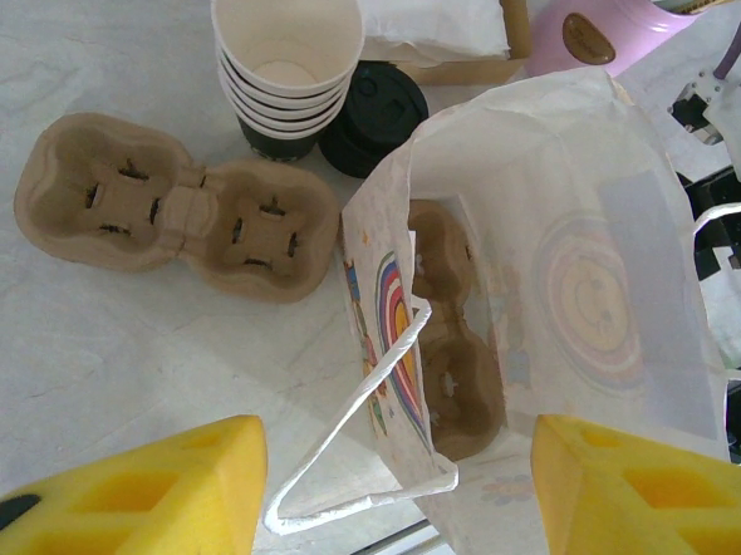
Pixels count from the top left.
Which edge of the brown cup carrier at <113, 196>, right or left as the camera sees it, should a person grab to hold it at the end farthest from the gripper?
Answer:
left
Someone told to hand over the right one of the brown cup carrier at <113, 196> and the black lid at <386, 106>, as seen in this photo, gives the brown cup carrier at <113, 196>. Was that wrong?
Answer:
yes
